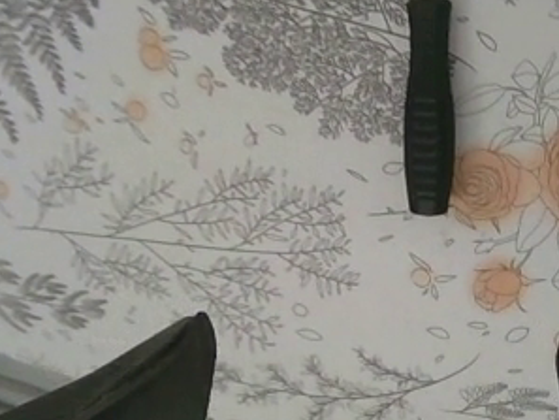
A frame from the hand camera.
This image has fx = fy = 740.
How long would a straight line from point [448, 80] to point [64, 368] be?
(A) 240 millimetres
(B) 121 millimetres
(A)
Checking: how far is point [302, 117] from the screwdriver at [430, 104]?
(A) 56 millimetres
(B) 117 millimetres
(A)
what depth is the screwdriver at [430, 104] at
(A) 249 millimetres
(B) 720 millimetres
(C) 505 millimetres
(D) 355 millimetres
(A)
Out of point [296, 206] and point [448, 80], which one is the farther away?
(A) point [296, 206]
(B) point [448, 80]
(A)
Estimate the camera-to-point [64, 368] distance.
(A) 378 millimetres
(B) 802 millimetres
(A)
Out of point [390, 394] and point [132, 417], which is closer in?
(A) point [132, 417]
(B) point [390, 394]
(A)
